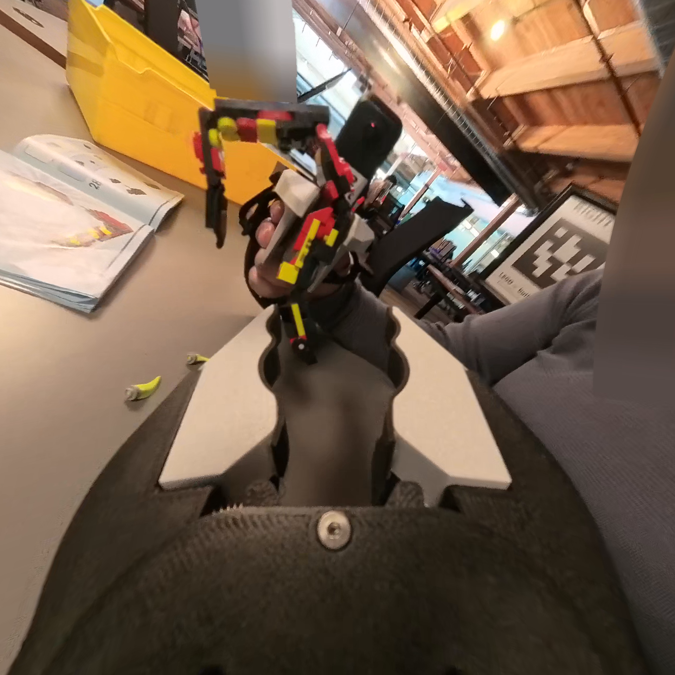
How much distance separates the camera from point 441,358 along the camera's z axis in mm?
98

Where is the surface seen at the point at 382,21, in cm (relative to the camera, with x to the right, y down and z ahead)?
(67.1, -473.0, 424.0)

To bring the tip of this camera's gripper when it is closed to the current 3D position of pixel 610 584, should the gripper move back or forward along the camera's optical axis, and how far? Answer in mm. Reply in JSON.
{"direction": "back", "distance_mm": 104}

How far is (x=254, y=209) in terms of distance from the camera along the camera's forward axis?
0.205 m

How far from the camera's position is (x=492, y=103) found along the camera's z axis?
4.772 meters

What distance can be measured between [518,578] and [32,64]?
0.675 m

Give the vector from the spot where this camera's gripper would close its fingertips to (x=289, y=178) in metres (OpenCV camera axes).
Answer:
(-0.027, -0.072, 0.004)

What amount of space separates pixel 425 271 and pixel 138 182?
4.680 metres

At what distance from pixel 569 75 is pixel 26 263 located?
5017 millimetres

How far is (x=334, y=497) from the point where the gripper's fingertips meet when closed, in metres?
0.126

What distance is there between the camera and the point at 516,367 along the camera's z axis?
36.0cm

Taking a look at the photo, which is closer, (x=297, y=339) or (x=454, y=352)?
(x=297, y=339)

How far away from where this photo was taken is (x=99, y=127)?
32.0 centimetres

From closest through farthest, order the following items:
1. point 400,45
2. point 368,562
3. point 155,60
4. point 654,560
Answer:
point 368,562 < point 654,560 < point 155,60 < point 400,45

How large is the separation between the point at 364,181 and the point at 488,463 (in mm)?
257

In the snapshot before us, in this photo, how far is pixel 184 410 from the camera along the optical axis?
0.078 metres

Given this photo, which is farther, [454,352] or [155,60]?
[155,60]

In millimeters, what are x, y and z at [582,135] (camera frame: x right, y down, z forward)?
(3436, -2826, 3969)

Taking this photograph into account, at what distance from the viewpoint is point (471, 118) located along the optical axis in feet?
15.607

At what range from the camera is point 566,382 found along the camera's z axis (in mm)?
270

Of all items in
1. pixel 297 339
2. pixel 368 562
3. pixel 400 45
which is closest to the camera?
pixel 368 562

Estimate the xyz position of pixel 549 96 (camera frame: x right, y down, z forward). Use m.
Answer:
(2.963, -3.371, 3.955)

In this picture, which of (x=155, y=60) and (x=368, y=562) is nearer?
(x=368, y=562)

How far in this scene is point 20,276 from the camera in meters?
0.155

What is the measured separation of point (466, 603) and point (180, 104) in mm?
475

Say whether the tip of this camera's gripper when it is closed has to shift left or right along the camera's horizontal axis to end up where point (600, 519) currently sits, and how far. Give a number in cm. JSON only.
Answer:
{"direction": "right", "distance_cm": 18.4}

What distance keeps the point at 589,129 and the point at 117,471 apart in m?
6.003
